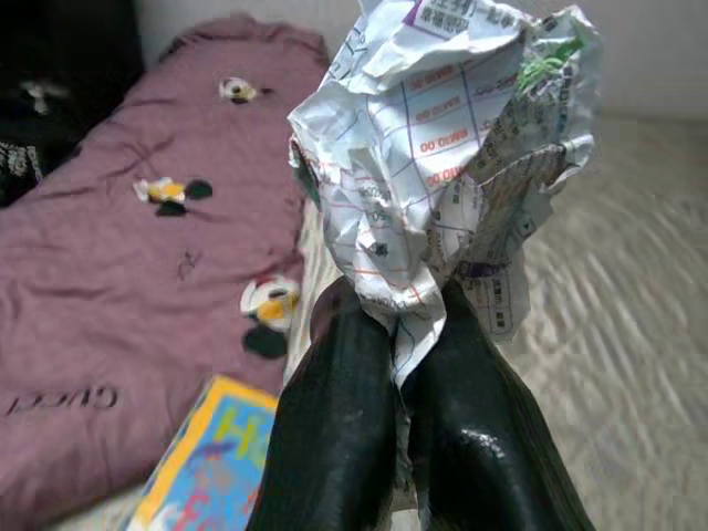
Q: what depth is point <261, 382> at
Use inches.
A: about 19.8 inches
Q: Depth to point <420, 133>, please. Use inches.
A: about 2.6 inches
Q: Depth order question: does point <478, 219> come after point <185, 403> going away from the camera?
A: no
Q: Judge whether point <174, 278> lies more than 51 inches away from the camera.
A: no
